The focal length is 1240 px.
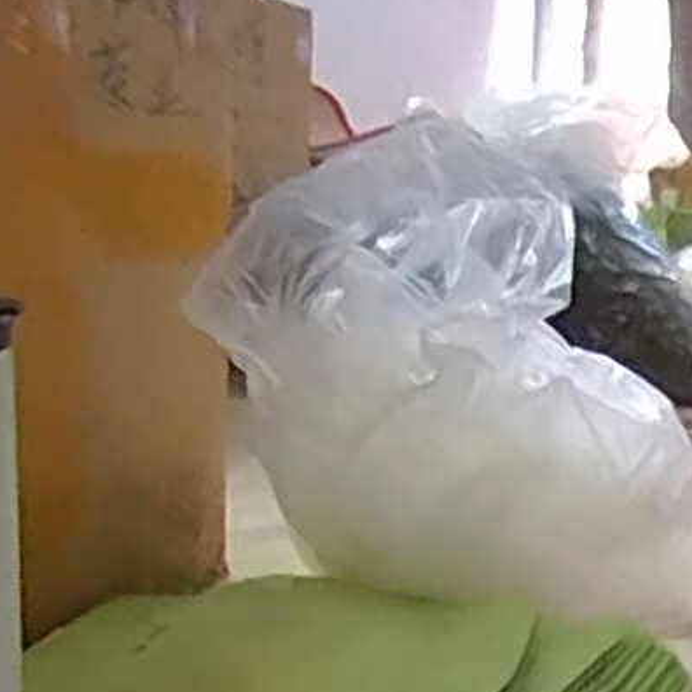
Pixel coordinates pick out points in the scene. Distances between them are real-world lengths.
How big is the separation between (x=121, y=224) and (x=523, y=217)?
0.723 ft

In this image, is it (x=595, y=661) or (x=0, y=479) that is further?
(x=595, y=661)

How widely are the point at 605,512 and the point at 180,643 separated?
0.23 meters

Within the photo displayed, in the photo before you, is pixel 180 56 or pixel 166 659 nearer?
pixel 166 659

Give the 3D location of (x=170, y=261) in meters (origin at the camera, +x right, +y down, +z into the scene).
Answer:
(-0.101, -0.049, 0.736)

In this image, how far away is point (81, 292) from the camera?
0.68 meters

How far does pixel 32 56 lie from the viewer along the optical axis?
0.61 meters

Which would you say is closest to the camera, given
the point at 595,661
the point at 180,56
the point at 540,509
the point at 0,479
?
the point at 0,479

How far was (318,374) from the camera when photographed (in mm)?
605

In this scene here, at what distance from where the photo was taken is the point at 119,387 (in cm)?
70.5

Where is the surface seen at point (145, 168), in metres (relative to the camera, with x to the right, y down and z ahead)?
(-0.109, -0.097, 0.701)

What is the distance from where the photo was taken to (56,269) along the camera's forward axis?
666 millimetres

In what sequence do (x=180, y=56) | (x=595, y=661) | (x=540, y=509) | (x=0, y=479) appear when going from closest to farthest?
(x=0, y=479)
(x=595, y=661)
(x=540, y=509)
(x=180, y=56)

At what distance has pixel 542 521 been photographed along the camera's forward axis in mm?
656

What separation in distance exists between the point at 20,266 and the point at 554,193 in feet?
0.95

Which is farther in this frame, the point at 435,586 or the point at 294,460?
the point at 435,586

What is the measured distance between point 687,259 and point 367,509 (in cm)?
127.0

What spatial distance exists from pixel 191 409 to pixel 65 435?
4.50 inches

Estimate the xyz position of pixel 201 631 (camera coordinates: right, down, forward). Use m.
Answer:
(-0.072, 0.144, 0.629)

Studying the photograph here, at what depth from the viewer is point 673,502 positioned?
0.69 metres

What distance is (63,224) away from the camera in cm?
66.3

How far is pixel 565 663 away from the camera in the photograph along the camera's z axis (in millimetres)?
577

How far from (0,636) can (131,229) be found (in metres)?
0.34
